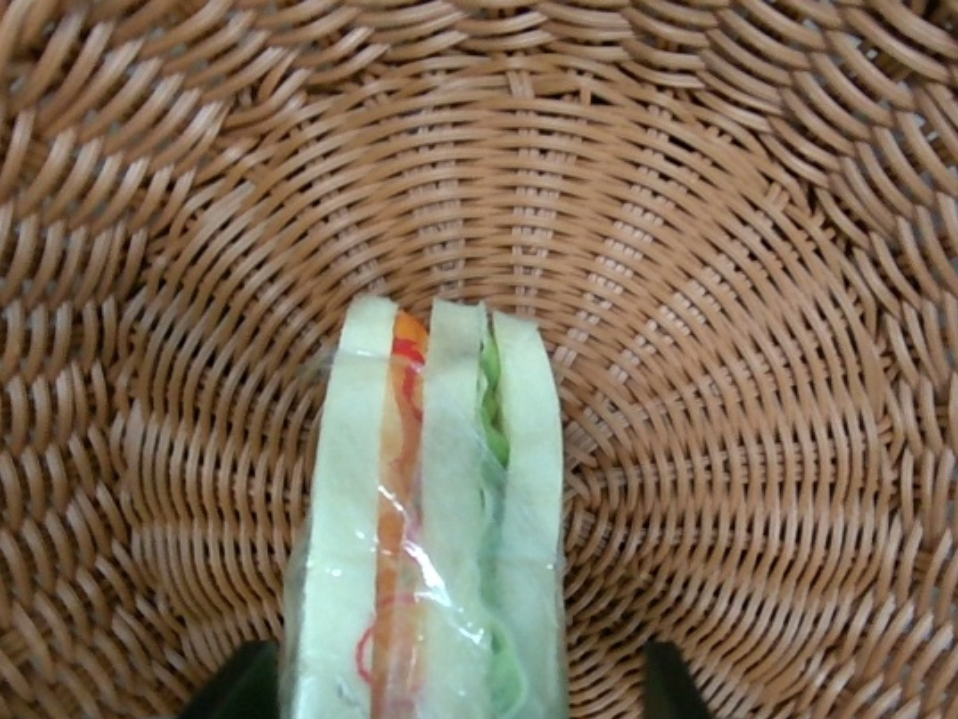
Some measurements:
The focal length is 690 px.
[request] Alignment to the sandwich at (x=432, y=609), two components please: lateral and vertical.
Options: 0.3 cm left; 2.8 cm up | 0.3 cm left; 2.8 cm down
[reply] 0.3 cm left; 2.8 cm up
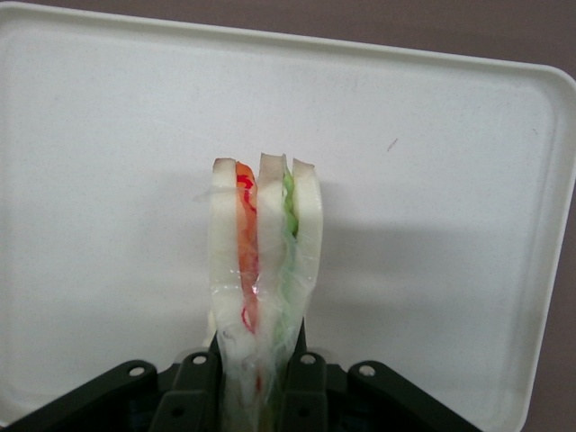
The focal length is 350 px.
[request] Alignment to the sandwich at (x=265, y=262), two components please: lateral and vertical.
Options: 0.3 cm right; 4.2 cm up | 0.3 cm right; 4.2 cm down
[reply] 0.3 cm right; 4.2 cm up
